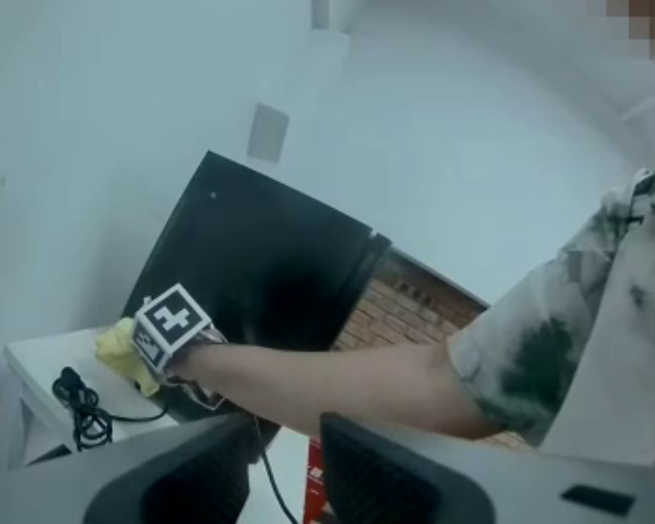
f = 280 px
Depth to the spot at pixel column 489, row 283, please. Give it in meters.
roughly 1.25 m
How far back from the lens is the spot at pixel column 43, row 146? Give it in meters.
roughly 0.33 m
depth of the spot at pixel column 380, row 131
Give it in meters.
roughly 1.28 m
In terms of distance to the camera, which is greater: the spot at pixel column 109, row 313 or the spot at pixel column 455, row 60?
the spot at pixel column 455, row 60
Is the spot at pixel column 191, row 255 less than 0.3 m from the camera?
no
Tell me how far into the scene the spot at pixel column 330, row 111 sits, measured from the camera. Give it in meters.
roughly 1.27 m
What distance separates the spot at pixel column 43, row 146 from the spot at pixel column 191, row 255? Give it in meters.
roughly 0.34 m
